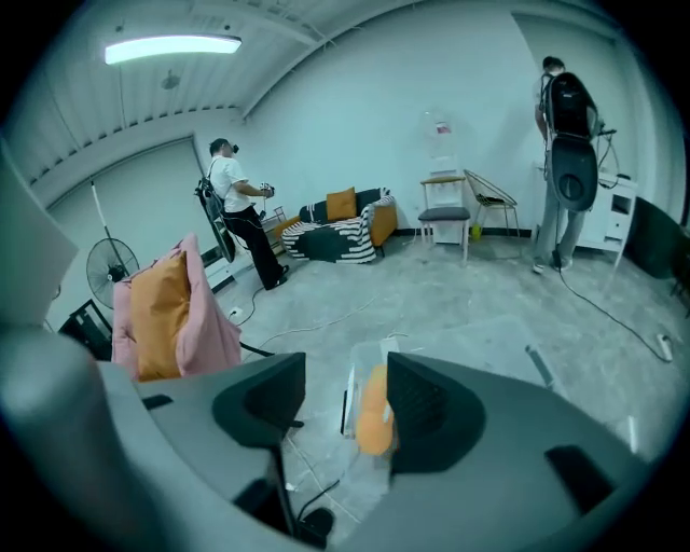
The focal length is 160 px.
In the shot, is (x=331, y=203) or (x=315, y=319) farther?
(x=331, y=203)

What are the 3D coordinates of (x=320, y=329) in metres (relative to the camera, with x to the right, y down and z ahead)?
(-0.163, 0.381, 1.043)

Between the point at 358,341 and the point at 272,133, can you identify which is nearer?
the point at 358,341

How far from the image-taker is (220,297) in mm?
2015

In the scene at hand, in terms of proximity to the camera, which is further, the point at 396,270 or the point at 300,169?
the point at 300,169

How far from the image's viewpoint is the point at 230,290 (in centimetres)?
211.1

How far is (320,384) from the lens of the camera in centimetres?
71.2

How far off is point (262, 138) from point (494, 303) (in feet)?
12.282

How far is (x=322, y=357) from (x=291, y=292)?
2.845ft

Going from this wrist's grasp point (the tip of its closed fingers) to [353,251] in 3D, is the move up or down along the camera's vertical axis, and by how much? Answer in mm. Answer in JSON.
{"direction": "up", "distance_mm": 271}

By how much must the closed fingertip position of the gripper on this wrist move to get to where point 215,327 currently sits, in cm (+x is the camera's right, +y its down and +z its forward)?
(-44.8, 13.9, 35.5)

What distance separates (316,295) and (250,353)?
27.21 inches

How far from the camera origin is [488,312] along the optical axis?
2.438ft

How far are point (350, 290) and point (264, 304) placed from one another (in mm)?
894

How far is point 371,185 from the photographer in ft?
6.125

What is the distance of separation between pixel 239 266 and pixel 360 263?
2.065 m

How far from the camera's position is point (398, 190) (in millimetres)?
1734

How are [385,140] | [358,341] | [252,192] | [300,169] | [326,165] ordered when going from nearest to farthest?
[358,341]
[252,192]
[385,140]
[326,165]
[300,169]

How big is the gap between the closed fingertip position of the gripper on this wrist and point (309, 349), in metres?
0.932

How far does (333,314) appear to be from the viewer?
1139mm

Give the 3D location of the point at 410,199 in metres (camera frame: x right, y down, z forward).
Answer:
(0.762, -0.851, 1.729)

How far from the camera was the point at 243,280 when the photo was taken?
2262 mm

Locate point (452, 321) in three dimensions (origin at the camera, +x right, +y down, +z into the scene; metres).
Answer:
(0.602, 0.277, 0.792)

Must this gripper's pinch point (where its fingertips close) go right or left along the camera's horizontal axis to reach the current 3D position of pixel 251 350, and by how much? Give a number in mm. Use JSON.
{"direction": "left", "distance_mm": 546}

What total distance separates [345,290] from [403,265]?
1.888 feet

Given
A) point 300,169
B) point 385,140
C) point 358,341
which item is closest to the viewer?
point 358,341

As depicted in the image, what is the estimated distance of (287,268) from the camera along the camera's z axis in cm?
203.9
